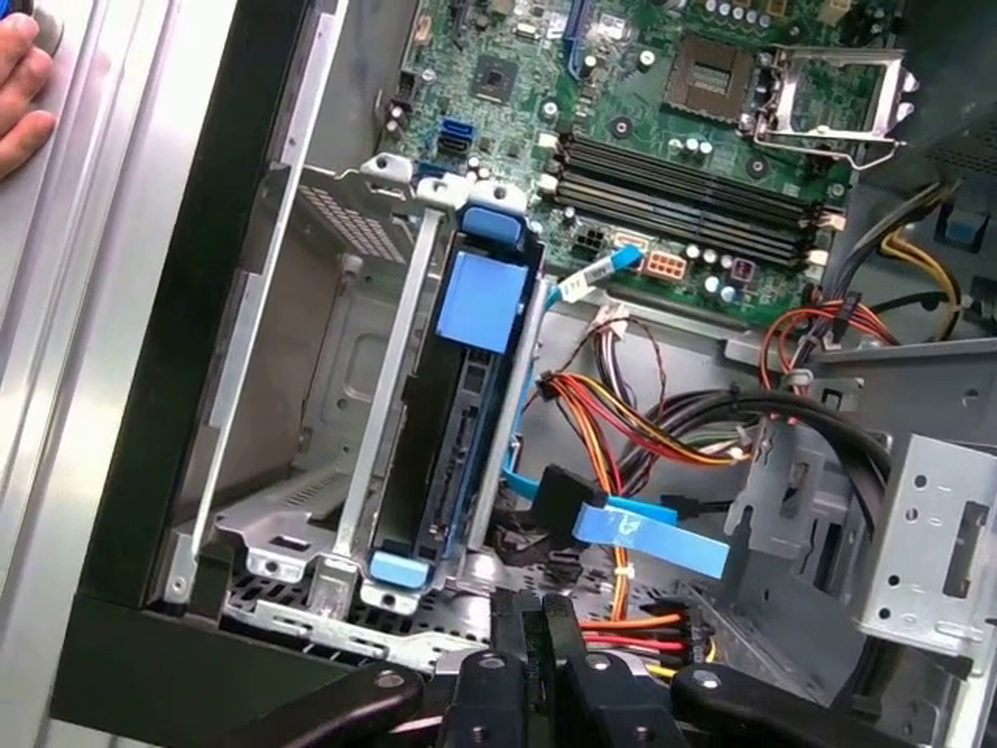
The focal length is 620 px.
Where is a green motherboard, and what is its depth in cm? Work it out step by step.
Position in the image: (645, 84)
Edge pixels: (406, 61), (850, 172)
Apparent size = √((850 − 406)² + (172 − 61)²) = 458 px
Physical size ≈ 24.4 cm
Depth = focal length × physical size ÷ apparent size = 620 × 24.4 ÷ 458 = 33.0 cm
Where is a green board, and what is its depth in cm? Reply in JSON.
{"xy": [510, 38], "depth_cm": 32.6}
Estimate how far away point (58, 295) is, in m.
0.337
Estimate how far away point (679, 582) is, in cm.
34.0
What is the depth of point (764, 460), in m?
0.285
